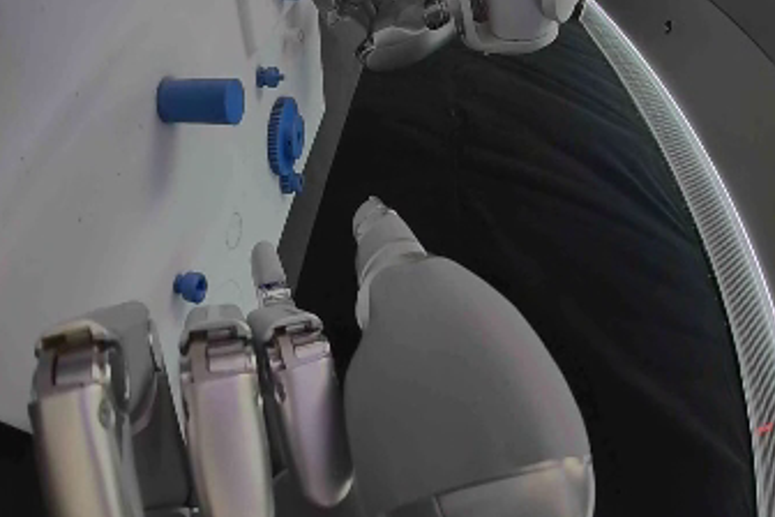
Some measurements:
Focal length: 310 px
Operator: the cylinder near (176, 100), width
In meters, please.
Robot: About 0.015 meters
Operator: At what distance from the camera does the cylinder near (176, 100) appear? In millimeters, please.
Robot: About 111 millimeters
